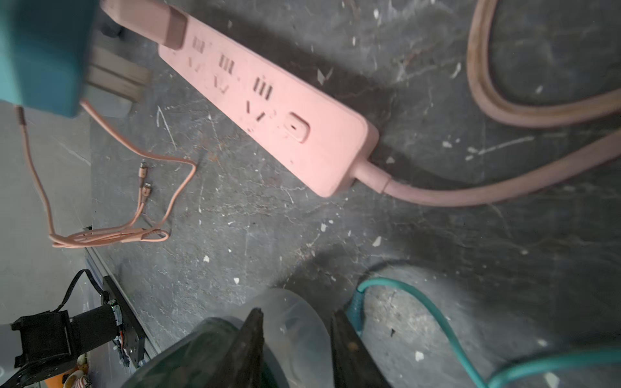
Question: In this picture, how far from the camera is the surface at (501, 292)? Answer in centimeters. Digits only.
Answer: 10.0

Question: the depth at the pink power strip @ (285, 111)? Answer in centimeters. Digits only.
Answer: 12.8

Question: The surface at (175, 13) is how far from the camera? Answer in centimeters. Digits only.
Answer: 17.3

